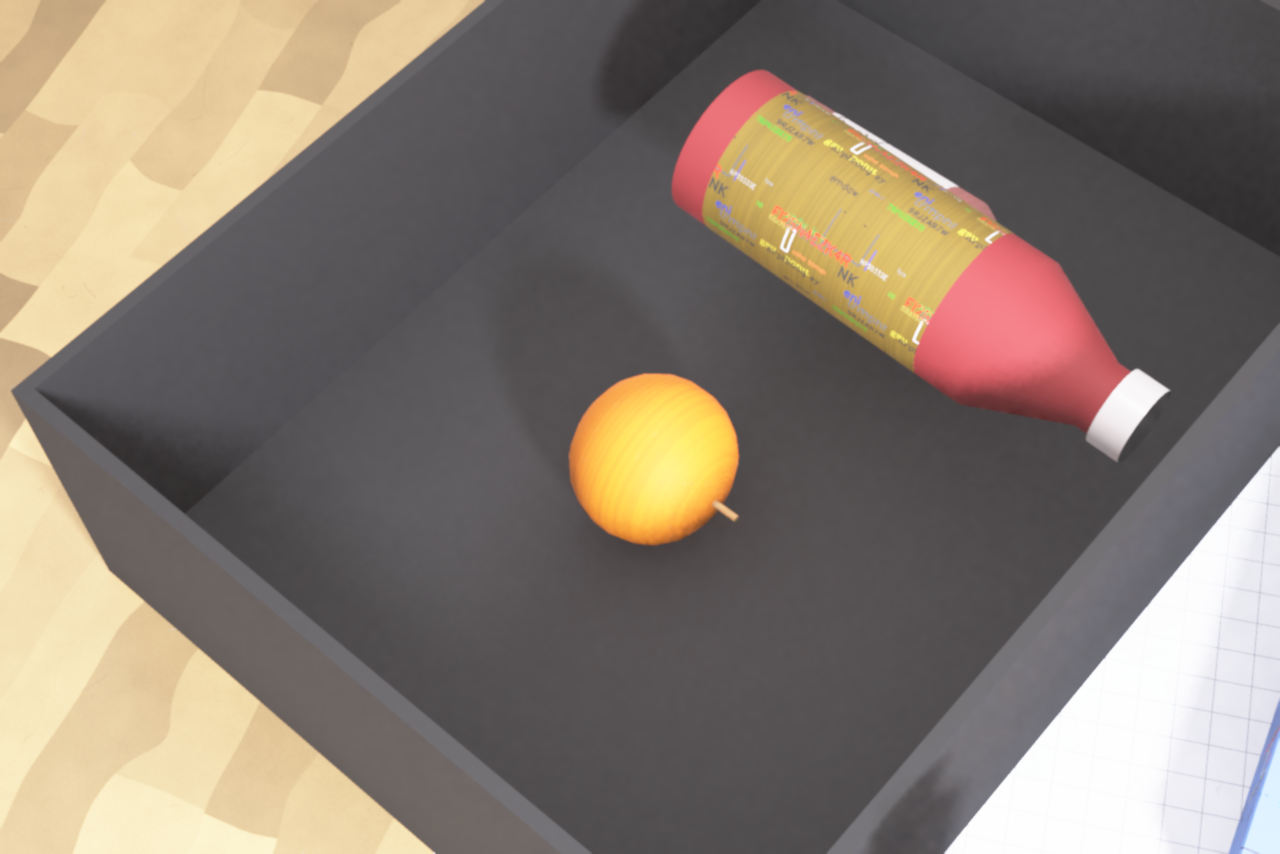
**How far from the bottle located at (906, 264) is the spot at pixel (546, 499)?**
163 millimeters

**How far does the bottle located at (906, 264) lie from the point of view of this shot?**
687 millimeters

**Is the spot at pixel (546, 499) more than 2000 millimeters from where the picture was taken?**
no

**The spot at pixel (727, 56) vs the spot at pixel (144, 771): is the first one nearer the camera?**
no

